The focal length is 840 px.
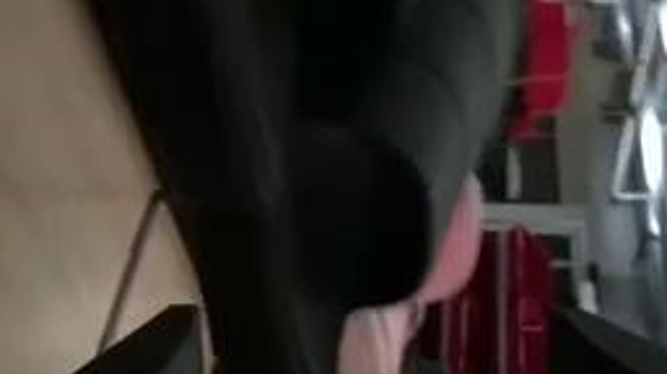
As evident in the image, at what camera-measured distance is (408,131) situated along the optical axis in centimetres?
19.3

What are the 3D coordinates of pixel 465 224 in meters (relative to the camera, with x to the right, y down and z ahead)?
(0.067, 0.020, 0.436)

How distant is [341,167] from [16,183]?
244 millimetres

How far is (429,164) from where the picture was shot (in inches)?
7.84

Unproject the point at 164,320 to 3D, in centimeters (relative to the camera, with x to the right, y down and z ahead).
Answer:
(-2.0, 1.6, 9.8)

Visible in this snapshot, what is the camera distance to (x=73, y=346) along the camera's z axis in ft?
1.472

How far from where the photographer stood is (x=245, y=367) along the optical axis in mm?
171

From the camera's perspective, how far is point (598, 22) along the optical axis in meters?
5.389

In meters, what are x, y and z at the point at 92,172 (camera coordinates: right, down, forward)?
(-0.136, -0.008, 0.467)

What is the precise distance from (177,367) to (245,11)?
6.2 centimetres

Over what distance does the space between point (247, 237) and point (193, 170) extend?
0.018m

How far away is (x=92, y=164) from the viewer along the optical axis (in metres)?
0.467

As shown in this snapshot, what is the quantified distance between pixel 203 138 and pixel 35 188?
30.2cm

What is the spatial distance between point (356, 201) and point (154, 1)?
9.9cm

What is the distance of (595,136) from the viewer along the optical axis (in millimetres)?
5460

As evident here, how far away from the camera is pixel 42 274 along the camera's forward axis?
41.5cm

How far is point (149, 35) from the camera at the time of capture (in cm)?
12.0
